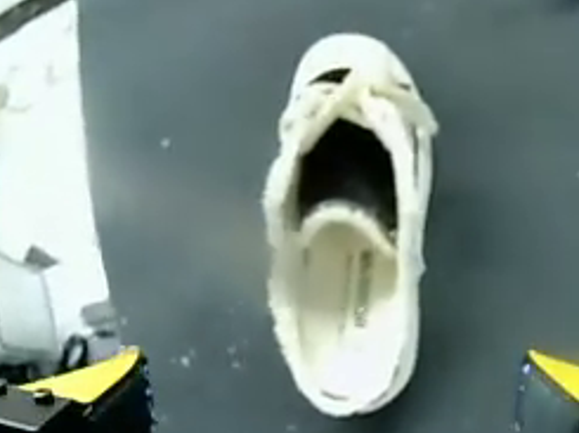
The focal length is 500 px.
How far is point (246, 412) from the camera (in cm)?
30.9
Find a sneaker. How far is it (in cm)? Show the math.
Location: (350, 176)
Edges: (265, 218), (421, 232)
Apparent span = √((421 - 265)² + (232 - 218)²) = 157 px
True span ≈ 8.5 cm
Distance from the camera = focal length × true span / apparent span = 500 × 8.5 / 157 = 27.1 cm
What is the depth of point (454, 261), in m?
0.334
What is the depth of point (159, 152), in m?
0.392
